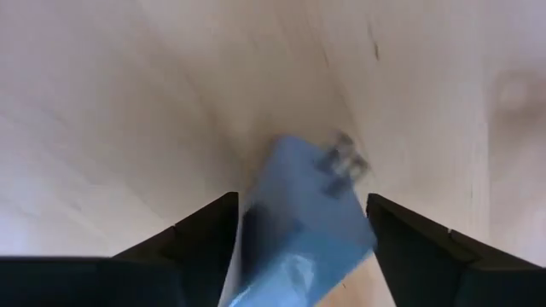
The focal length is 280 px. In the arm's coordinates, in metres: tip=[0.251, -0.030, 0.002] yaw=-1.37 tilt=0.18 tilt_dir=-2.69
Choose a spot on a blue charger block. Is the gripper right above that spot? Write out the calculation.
Blue charger block: at (310, 238)
Where the gripper would land: (301, 204)
Gap right in the image: about -0.001 m
Gap up in the image: about 0.014 m (measured parallel to the ground, though from here the point appears below the landing spot)
Image right, in the arm's axes = (cos(yaw), sin(yaw)) = (cos(-1.37), sin(-1.37)) = (0.199, -0.980)
Image up, in the arm's axes = (-sin(yaw), cos(yaw)) = (0.980, 0.199)
Move = gap right * image right + gap up * image up = -0.001 * (0.199, -0.980) + 0.014 * (0.980, 0.199) = (0.014, 0.004) m
Target = tip + move = (0.251, -0.030) + (0.014, 0.004) = (0.265, -0.026) m
Length of the move = sqrt(0.014^2 + 0.004^2) = 0.015 m
Lined up (within 0.02 m)? 0.015 < 0.02, so yes
